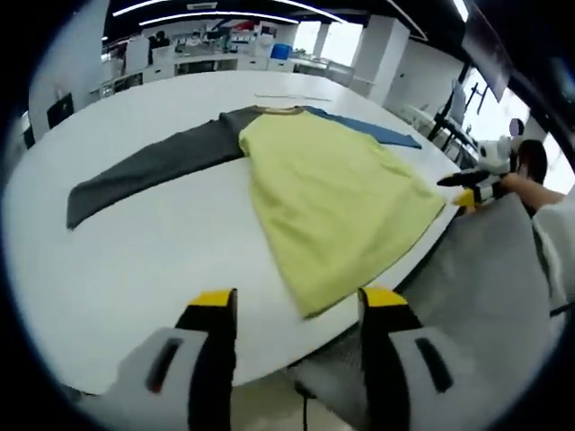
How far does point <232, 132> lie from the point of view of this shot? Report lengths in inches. 12.2
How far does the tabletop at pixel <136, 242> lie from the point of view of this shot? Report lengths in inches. 5.8
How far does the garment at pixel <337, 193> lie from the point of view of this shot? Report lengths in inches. 10.1
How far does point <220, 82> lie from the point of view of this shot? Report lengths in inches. 23.0
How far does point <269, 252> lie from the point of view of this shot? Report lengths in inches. 7.2
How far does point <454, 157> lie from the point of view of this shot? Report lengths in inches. 68.2
